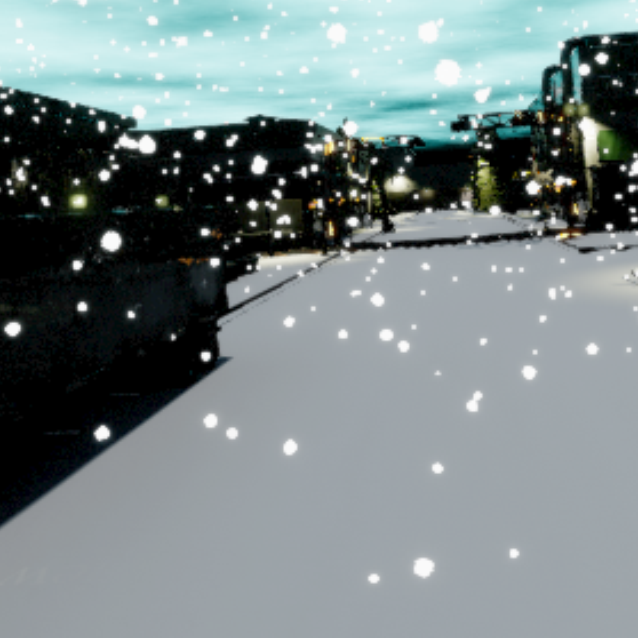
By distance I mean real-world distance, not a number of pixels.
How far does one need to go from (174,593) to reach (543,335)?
1307cm

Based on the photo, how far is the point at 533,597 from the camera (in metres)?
7.29

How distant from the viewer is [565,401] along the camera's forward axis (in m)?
13.1

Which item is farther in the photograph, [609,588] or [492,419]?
[492,419]

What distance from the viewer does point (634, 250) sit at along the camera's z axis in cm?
3873

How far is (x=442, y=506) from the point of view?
31.2 feet

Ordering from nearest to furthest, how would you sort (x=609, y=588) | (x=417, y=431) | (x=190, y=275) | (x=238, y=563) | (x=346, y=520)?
(x=609, y=588) → (x=238, y=563) → (x=346, y=520) → (x=417, y=431) → (x=190, y=275)

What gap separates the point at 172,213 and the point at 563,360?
9.14m

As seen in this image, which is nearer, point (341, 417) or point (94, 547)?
point (94, 547)

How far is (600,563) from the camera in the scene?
25.2ft

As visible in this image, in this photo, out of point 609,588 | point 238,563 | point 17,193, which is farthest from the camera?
point 17,193

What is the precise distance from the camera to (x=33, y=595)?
8.72m

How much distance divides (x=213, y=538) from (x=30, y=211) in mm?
5372

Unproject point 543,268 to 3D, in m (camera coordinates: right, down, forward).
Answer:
(10.74, -2.48, 33.83)

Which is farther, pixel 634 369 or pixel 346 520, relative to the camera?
pixel 634 369

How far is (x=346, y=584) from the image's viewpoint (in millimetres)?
8016

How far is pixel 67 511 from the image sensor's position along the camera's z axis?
1091cm

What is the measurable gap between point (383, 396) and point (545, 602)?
7705mm

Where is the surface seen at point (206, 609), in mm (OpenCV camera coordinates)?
(-990, 2677, 7929)

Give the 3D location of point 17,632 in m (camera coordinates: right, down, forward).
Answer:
(-2.74, 2.81, 8.03)

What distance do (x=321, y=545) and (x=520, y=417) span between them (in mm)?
5004

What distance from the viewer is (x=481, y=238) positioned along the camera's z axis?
53.4 m

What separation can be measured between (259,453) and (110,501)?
7.48 feet
